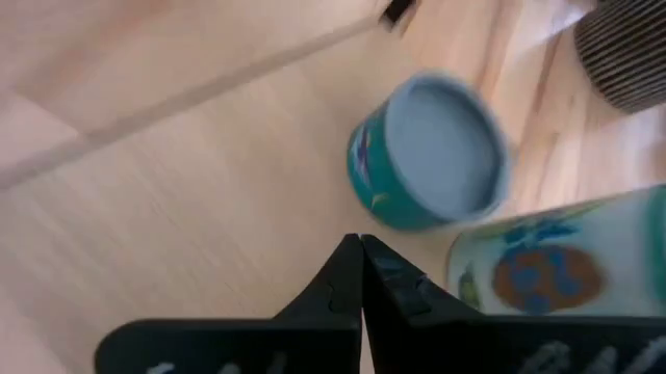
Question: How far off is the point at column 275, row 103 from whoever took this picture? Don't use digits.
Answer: fifteen centimetres

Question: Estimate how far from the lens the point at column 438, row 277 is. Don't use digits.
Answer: sixteen centimetres

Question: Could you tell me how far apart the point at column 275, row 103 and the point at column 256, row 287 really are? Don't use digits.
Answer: eight centimetres

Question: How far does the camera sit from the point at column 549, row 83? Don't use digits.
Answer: thirty-three centimetres

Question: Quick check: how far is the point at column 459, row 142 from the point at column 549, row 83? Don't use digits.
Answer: twenty-five centimetres

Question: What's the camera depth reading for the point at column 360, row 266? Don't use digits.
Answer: eight centimetres

